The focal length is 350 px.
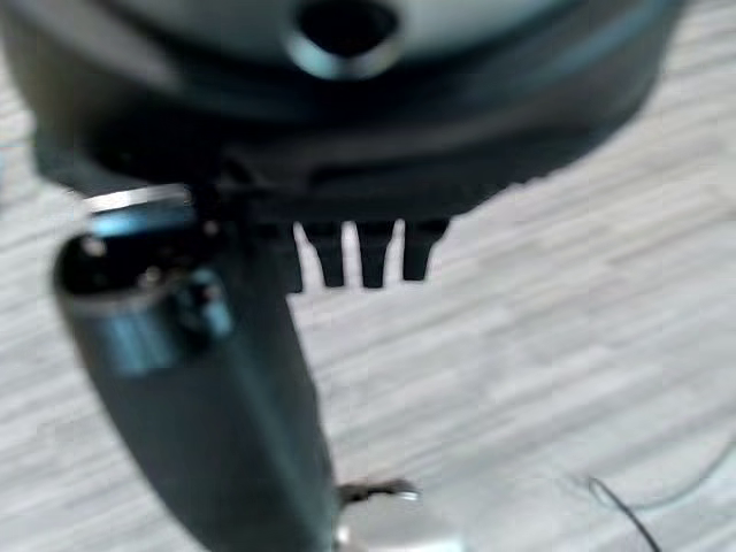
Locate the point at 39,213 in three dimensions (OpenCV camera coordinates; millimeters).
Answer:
(-758, -173, 796)

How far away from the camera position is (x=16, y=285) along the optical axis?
750 millimetres

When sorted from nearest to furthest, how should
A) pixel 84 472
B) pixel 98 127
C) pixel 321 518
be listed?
pixel 98 127 → pixel 321 518 → pixel 84 472

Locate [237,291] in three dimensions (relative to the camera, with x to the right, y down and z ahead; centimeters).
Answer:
(-2.5, 0.1, 6.6)

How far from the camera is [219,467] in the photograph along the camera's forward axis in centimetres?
8.5

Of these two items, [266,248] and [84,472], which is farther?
[84,472]

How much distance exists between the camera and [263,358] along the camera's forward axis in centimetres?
7.5

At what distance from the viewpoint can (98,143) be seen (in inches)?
2.14

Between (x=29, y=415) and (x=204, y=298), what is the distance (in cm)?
89.8

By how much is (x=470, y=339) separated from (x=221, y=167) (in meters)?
0.666

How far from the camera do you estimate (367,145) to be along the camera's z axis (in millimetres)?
52

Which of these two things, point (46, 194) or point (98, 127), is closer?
point (98, 127)

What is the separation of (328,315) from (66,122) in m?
0.642

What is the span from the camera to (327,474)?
117mm

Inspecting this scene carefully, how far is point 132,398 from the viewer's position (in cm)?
6.8

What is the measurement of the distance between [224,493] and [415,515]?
0.516ft

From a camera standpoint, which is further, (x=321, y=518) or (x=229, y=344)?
(x=321, y=518)

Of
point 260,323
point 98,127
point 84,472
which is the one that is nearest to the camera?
point 98,127

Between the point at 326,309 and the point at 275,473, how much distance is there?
1.986ft

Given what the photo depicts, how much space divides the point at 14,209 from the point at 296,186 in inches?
44.22

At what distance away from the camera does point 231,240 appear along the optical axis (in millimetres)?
65

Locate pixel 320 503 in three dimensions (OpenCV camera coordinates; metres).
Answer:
(-0.015, 0.071, 0.114)

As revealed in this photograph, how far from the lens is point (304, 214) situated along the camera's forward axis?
6.9cm
